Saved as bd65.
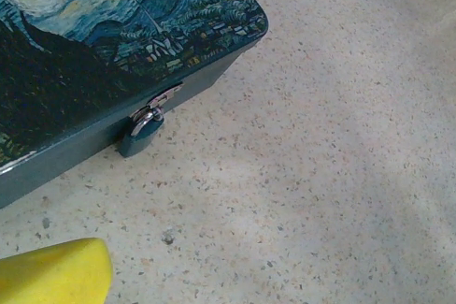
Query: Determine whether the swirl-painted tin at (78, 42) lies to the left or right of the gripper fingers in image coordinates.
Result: left
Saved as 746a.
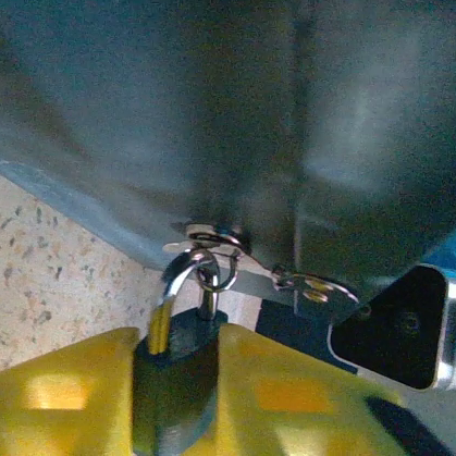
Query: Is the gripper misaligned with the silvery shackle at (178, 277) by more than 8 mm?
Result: Yes.
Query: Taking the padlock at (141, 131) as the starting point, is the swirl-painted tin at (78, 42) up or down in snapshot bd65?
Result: up
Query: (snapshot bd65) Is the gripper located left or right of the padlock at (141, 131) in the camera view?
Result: right
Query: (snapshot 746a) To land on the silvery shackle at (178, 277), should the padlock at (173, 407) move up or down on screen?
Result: up
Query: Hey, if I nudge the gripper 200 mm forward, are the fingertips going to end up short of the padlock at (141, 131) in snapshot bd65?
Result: No.
